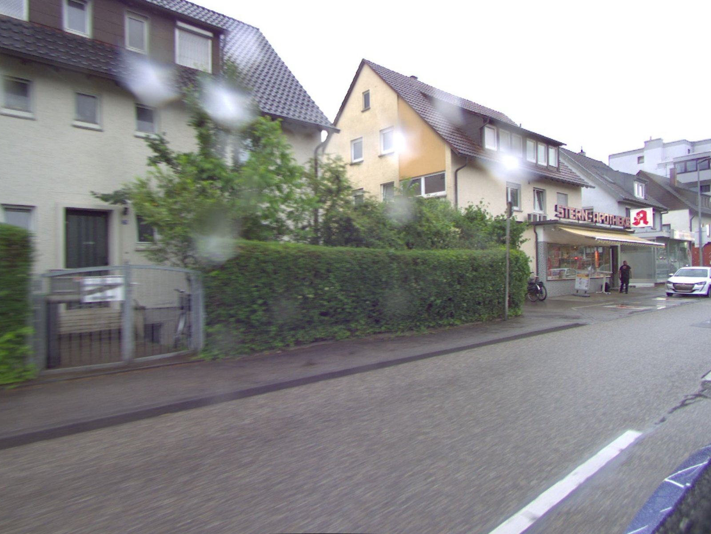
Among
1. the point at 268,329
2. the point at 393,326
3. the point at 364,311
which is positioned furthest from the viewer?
the point at 393,326

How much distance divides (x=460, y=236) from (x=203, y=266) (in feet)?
30.7

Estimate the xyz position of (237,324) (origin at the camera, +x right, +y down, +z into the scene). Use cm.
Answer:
(-182, 84, 668)

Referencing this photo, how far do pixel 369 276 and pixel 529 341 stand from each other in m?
3.37

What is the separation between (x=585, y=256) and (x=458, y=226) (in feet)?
58.8

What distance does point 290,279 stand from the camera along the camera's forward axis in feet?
23.9

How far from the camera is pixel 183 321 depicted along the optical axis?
7717 millimetres

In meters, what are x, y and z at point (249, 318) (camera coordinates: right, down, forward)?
(-1.65, 0.77, 6.78)

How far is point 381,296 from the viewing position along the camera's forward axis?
873 centimetres

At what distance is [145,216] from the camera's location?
6.66 meters

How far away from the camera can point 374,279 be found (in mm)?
8643

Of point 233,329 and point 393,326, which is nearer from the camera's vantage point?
point 233,329

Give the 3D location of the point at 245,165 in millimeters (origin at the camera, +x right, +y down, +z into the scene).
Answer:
(-2055, -1804, 8053)

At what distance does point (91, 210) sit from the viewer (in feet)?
32.7

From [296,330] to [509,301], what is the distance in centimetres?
668

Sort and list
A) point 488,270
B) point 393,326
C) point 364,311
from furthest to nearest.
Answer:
point 488,270 → point 393,326 → point 364,311

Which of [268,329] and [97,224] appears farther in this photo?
[97,224]

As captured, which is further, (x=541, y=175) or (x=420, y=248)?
(x=541, y=175)

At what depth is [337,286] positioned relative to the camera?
8006 mm

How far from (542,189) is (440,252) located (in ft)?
58.3

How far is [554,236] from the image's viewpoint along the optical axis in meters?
20.9

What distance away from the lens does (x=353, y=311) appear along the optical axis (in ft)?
27.4

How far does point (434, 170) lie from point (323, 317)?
13.5 meters
